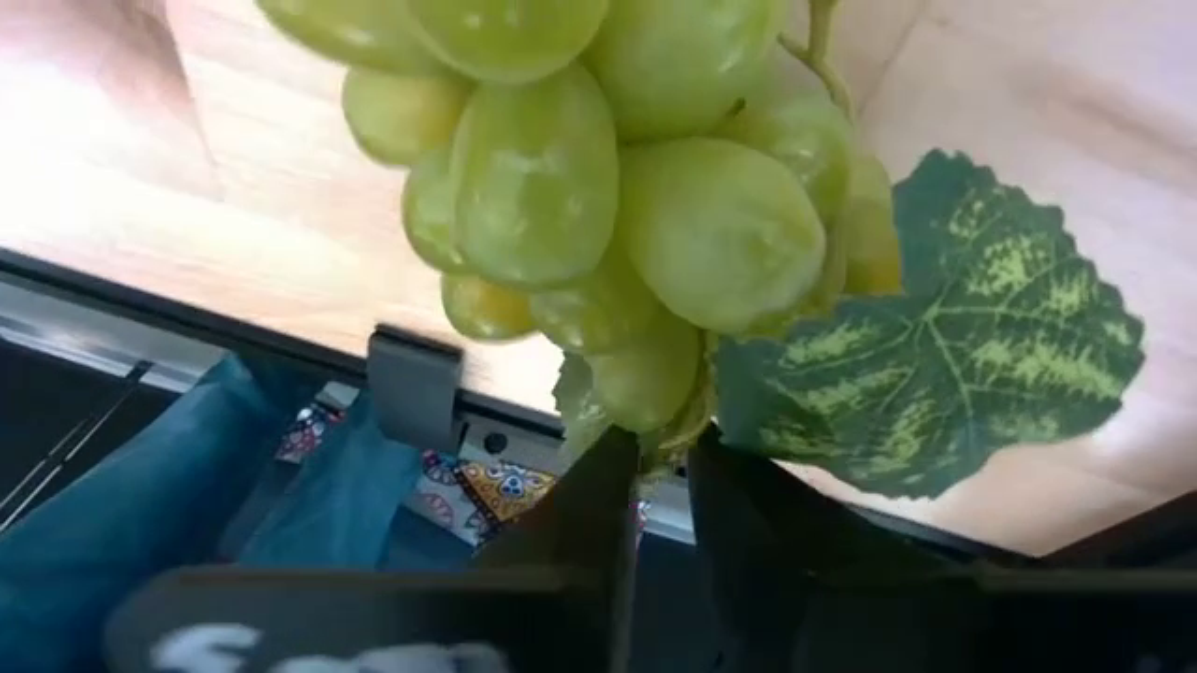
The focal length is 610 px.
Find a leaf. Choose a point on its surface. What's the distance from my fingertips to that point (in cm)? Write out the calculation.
Where the fingertips would meet: pixel (659, 443), depth ≈ 10.9 cm
Leaf: pixel (975, 365), depth ≈ 8.3 cm
Ahead = object depth - fingertip depth = 8.3 - 10.9 = -2.6 cm
Right of the fingertips ≈ 4.1 cm
Down from the fingertips ≈ -1.5 cm
Distance = sqrt(ahead^2 + right^2 + down^2) = sqrt((-2.6)^2 + 4.1^2 + (-1.5)^2) = 5.1 cm
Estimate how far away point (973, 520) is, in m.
0.183
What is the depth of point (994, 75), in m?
0.090
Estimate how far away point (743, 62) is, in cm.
6.6
